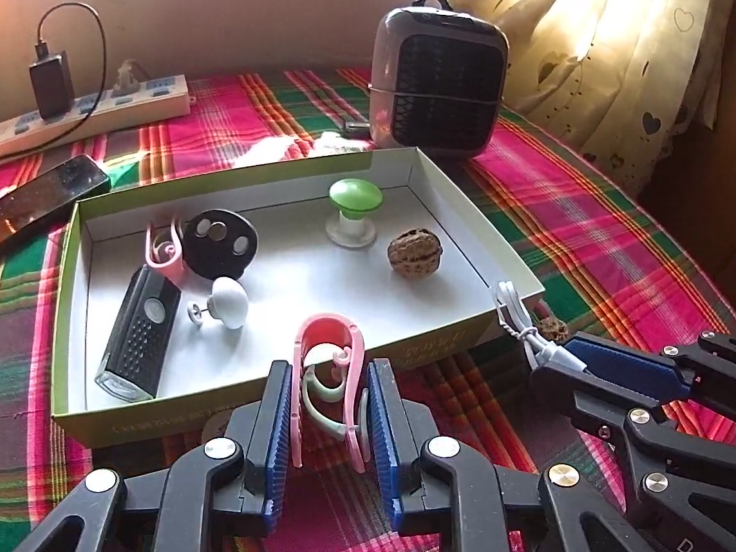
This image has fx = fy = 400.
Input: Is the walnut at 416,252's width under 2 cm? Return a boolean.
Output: False
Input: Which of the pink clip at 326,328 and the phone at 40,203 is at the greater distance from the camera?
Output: The phone
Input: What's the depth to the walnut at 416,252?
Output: 21.6 cm
